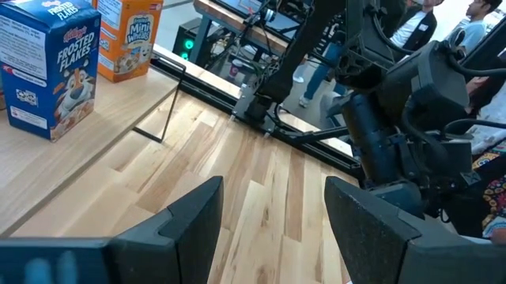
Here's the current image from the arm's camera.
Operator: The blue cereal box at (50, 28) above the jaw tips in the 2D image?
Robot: yes
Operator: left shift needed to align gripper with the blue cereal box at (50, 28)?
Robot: yes
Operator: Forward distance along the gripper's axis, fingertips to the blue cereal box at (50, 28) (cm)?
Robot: 11.8
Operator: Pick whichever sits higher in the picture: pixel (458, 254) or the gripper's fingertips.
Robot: the gripper's fingertips
